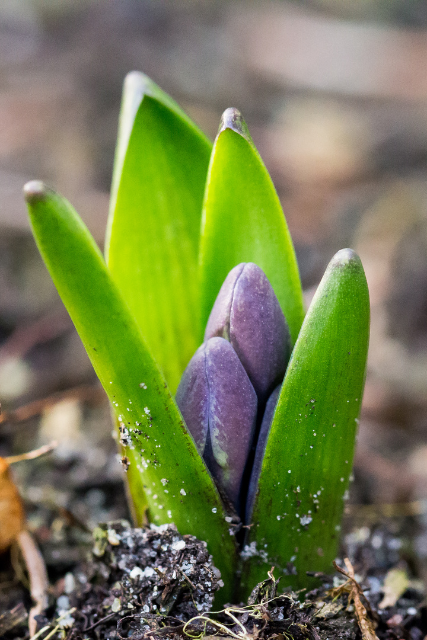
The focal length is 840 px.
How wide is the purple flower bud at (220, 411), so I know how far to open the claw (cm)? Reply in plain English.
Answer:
1.0 centimeters wide.
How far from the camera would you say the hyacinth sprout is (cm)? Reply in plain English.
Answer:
Somewhere near 11.3 centimeters.
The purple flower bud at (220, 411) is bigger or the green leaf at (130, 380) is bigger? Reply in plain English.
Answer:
Probably the green leaf.
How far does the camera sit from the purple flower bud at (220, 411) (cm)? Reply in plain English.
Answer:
It's about 11.4 centimeters away.
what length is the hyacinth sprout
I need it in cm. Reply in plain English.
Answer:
Roughly 7.4 centimeters.
